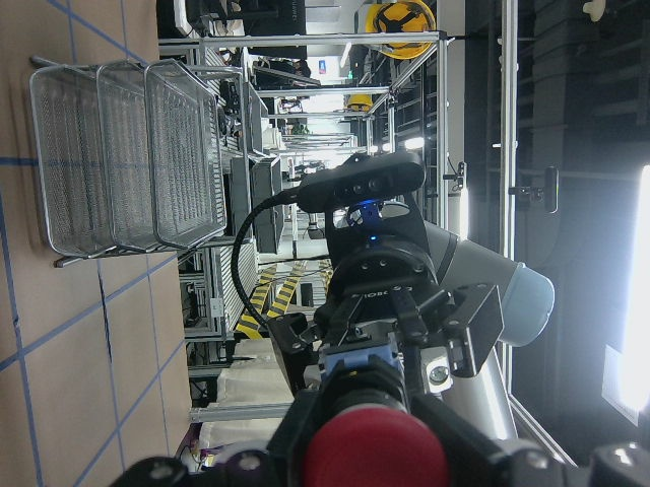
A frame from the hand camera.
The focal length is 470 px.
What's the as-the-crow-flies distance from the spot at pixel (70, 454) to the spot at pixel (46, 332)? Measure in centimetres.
19.4 cm
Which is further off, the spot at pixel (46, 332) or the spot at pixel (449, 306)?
The spot at pixel (46, 332)
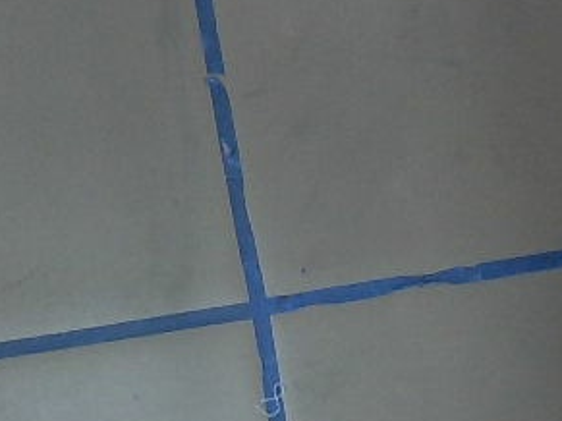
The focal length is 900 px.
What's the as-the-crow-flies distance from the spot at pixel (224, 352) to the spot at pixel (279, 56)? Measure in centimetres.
17.0 cm
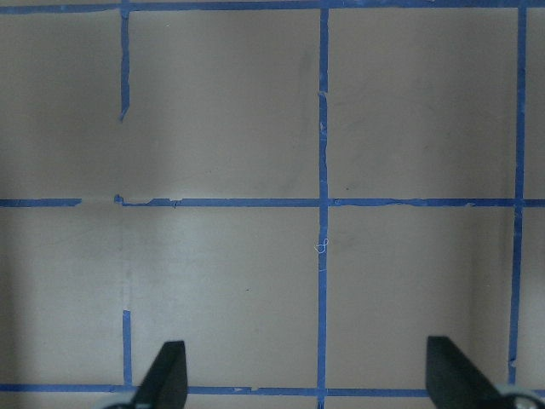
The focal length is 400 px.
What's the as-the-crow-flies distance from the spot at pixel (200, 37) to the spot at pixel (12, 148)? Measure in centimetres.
27.2 cm
